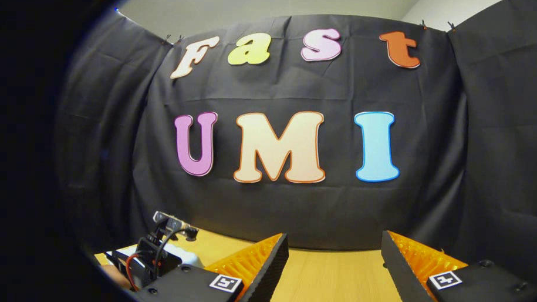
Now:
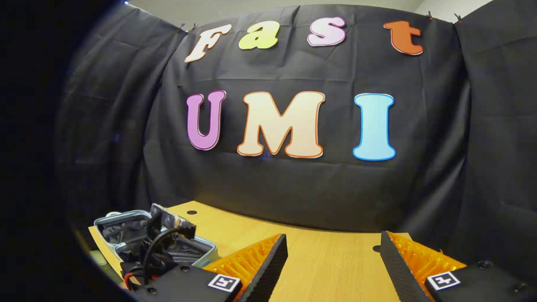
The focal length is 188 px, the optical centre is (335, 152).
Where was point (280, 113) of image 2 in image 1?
[277, 136]
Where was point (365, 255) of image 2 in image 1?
[377, 275]
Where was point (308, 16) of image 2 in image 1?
[301, 28]
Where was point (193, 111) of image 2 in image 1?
[182, 134]
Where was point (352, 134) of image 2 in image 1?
[354, 155]
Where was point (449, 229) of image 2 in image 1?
[452, 239]
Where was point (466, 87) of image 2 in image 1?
[463, 99]
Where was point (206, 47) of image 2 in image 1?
[193, 62]
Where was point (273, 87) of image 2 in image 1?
[268, 107]
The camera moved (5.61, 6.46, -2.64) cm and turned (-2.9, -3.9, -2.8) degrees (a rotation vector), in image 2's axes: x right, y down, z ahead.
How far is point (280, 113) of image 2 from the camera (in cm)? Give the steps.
Match in image 1: (277, 136)
Lens distortion: too large to triangulate
Estimated depth ≈ 75.5 cm
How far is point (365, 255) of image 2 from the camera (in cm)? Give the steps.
Match in image 1: (377, 275)
Lens distortion: too large to triangulate
Estimated depth ≈ 56.7 cm
